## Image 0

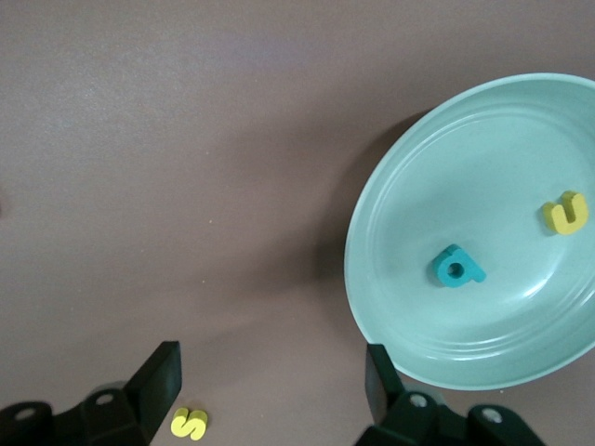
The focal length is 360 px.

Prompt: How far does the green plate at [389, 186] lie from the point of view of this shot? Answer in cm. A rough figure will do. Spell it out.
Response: Twenty-one centimetres.

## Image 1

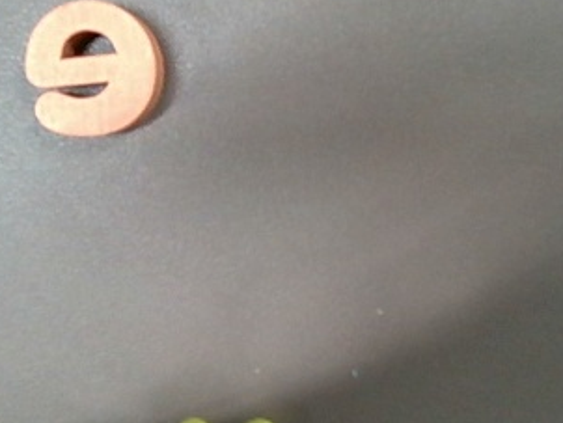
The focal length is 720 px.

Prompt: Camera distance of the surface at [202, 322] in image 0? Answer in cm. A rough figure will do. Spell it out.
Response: Twenty-four centimetres.

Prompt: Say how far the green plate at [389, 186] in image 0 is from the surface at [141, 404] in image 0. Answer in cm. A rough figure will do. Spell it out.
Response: Sixteen centimetres.

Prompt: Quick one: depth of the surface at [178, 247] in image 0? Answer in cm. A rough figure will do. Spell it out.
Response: Twenty-two centimetres.

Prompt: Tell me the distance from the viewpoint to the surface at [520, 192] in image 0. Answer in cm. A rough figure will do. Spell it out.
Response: Twenty-two centimetres.

